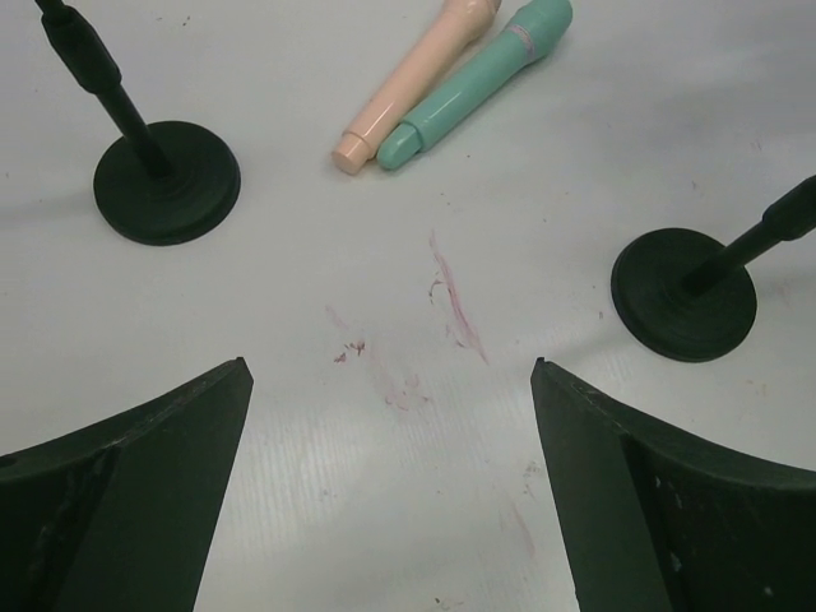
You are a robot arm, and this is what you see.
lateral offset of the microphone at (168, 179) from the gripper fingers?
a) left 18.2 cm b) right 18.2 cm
a)
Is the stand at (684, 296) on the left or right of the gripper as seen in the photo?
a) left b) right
b)
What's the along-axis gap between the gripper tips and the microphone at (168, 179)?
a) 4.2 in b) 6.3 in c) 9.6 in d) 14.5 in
c)
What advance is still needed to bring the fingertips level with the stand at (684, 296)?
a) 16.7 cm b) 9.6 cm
a)
